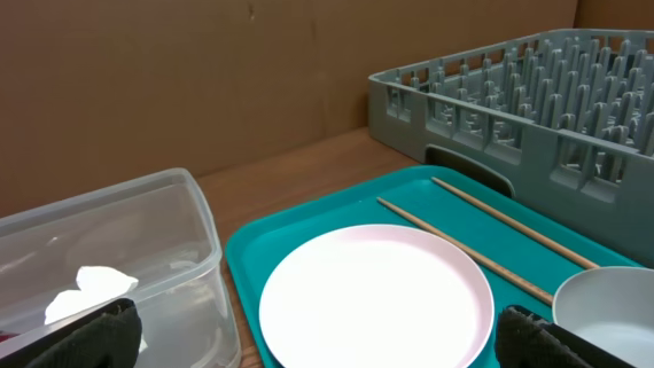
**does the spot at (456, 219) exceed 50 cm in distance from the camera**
No.

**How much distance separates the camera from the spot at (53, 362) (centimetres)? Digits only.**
6.4

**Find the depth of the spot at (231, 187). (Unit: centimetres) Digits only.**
55.7

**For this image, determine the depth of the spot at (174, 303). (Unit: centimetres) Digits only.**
22.8

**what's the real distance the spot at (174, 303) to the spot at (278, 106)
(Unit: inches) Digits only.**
17.3

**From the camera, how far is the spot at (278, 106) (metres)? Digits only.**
0.617

